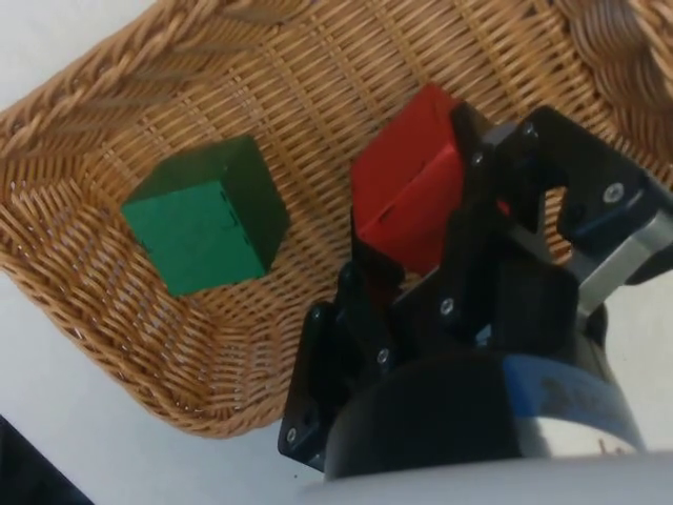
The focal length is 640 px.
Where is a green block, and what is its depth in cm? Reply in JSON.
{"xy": [208, 220], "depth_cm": 26.9}
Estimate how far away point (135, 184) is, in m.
0.33
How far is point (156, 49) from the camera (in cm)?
23.9
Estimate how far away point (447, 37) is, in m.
0.27
